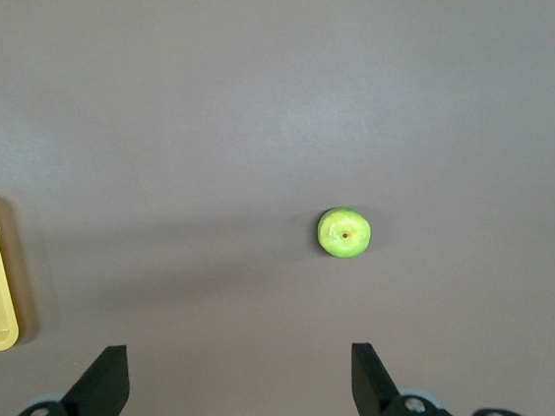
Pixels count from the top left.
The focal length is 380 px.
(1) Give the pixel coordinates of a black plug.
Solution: There isn't a black plug in this view.
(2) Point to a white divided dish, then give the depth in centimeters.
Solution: I don't see a white divided dish.
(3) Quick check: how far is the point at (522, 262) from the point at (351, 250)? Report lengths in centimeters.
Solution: Straight line: 31.5 cm.
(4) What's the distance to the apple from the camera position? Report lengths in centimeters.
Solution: About 57.9 cm from the camera.
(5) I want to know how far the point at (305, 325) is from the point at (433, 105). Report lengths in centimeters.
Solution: About 42.0 cm apart.
